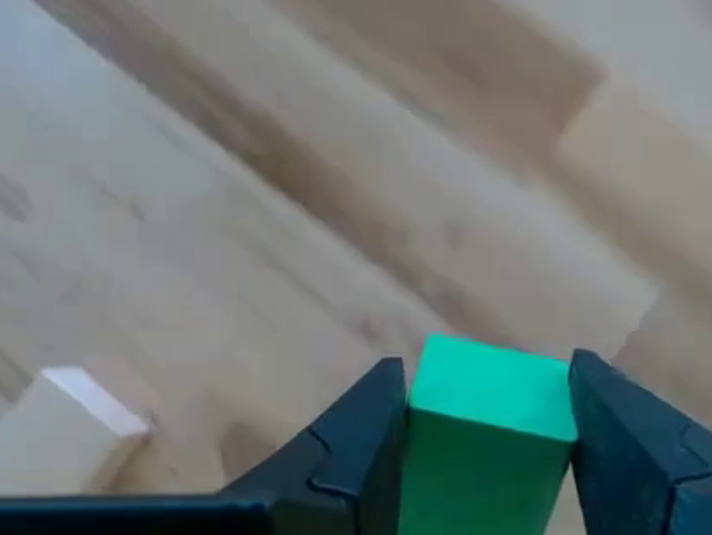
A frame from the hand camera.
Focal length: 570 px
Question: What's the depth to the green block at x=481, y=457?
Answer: 9.5 centimeters.

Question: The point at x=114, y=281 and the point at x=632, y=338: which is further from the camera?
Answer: The point at x=114, y=281.

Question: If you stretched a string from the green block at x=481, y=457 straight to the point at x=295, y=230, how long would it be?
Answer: 9.6 centimeters.

